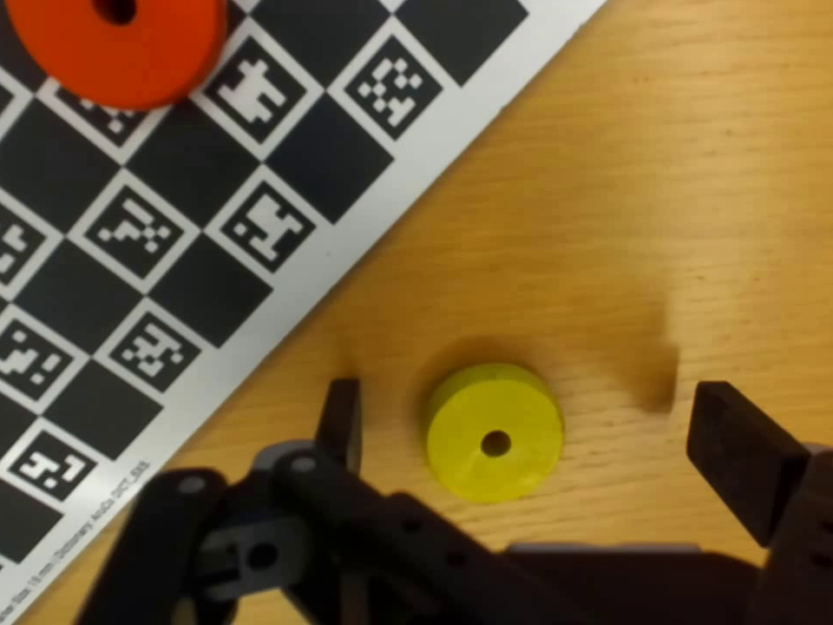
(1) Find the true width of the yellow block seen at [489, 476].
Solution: about 0.035 m
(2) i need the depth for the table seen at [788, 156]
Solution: about 0.151 m
